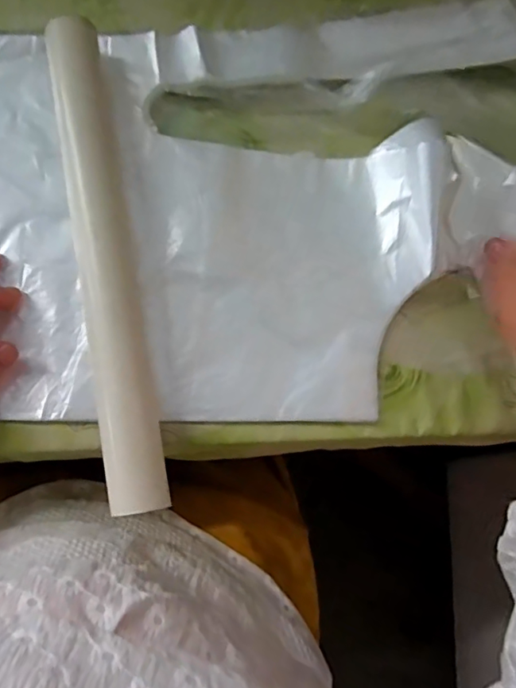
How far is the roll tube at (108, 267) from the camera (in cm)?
38.2
